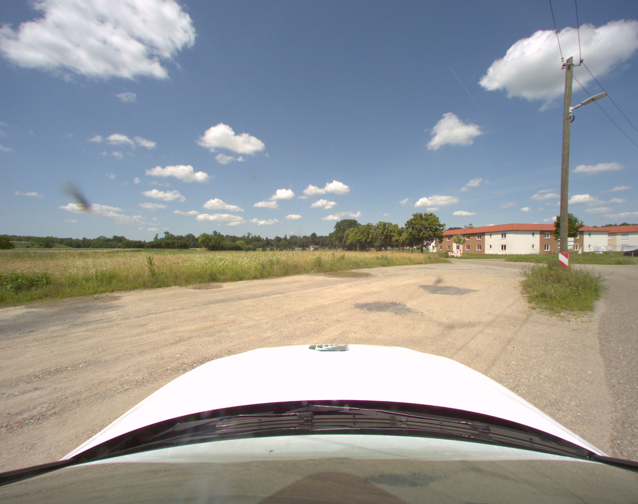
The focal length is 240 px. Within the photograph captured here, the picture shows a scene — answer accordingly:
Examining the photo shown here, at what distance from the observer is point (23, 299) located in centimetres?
815

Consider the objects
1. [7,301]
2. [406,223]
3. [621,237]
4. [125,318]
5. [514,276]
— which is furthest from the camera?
[621,237]

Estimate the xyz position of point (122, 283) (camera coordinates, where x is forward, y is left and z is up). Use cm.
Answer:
(1034, 816, -129)

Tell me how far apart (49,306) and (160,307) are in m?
3.40

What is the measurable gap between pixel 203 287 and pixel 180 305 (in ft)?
13.3

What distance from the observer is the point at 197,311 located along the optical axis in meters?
6.48

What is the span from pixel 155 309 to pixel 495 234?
228 ft

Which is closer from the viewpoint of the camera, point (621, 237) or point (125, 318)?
point (125, 318)

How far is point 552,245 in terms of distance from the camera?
53.9 m

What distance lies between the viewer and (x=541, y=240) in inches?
2105

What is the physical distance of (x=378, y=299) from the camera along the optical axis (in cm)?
748

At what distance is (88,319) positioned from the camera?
19.9 feet

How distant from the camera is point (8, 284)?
27.8ft

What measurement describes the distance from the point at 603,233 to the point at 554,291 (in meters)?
78.3

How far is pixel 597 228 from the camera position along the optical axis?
56759 mm

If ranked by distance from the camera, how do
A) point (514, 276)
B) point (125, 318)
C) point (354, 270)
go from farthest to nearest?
point (354, 270), point (514, 276), point (125, 318)

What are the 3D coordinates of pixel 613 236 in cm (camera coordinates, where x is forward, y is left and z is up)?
(6274, -7846, 418)

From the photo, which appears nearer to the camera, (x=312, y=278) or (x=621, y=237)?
(x=312, y=278)

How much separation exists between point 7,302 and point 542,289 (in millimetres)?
15918

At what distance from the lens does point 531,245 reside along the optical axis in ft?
174

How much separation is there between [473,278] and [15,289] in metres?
18.7

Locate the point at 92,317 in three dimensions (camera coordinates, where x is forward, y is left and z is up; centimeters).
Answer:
(624, 564, -161)

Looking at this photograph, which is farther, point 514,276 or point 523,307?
point 514,276
